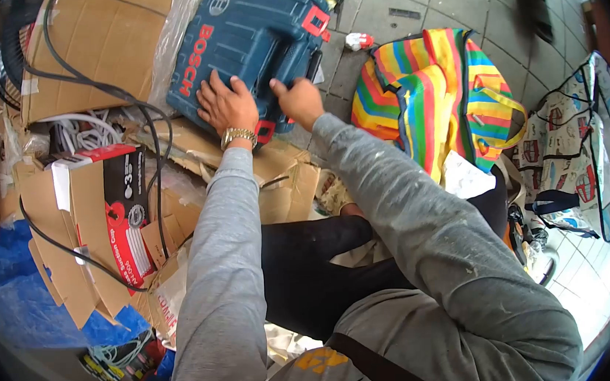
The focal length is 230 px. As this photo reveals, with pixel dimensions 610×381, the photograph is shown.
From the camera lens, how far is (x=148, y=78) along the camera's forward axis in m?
0.40

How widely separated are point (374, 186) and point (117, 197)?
1.596ft

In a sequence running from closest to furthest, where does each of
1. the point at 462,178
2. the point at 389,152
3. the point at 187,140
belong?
the point at 389,152 < the point at 462,178 < the point at 187,140

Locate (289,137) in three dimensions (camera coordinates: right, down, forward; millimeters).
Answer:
(-51, -174, 729)

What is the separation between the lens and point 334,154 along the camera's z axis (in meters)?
0.33

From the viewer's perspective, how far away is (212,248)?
0.837 ft

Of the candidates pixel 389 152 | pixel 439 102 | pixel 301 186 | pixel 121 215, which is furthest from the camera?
pixel 301 186

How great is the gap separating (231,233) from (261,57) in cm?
36.8

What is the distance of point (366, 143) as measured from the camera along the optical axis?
307 mm

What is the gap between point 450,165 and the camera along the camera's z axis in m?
0.43

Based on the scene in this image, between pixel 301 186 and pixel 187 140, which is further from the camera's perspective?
pixel 301 186

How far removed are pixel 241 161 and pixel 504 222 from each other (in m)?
0.64

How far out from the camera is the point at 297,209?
2.266ft

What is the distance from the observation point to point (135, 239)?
0.43 m

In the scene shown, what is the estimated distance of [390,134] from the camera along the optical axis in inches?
17.60

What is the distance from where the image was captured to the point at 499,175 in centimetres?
44.8

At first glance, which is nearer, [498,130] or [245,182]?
[245,182]

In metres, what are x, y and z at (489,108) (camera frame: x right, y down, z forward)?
(0.458, -0.195, 0.389)

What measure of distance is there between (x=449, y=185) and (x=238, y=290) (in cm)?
47.5

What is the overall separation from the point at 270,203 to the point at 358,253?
0.40 metres

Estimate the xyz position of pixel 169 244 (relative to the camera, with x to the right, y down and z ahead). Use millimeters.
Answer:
(-286, 118, 408)

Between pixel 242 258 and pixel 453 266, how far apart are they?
23.9 cm
